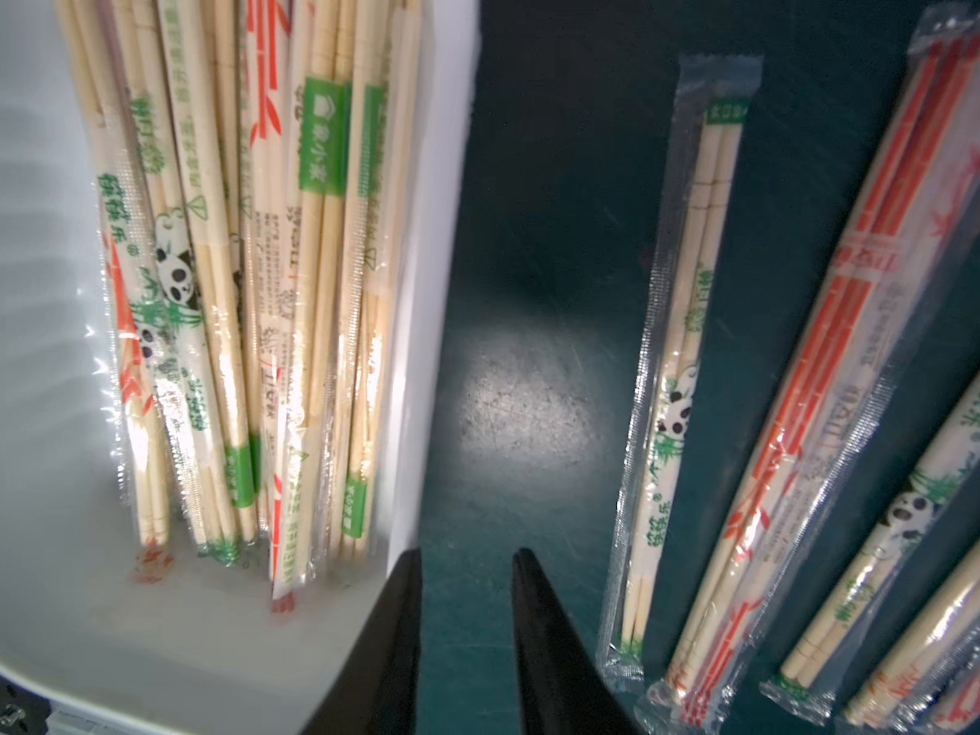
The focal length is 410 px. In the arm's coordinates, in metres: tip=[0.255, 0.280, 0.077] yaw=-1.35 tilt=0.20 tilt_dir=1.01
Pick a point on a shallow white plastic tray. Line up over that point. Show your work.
Shallow white plastic tray: at (1, 522)
Spot straight below the gripper: (483, 439)
Error right in the image ≈ -0.169 m
Error up in the image ≈ -0.024 m
Image right, in the arm's axes = (cos(yaw), sin(yaw)) = (cos(-1.35), sin(-1.35)) = (0.219, -0.976)
Image up, in the arm's axes = (-sin(yaw), cos(yaw)) = (0.976, 0.219)
Move = error right * image right + error up * image up = -0.169 * (0.219, -0.976) + (-0.024) * (0.976, 0.219) = (-0.060, 0.160) m
New position = tip + move = (0.255, 0.280) + (-0.060, 0.160) = (0.195, 0.440) m
Length of the move = sqrt((-0.060)^2 + 0.160^2) = 0.171 m
Lined up to begin with (within 0.02 m)? 0.171 >= 0.02, so no
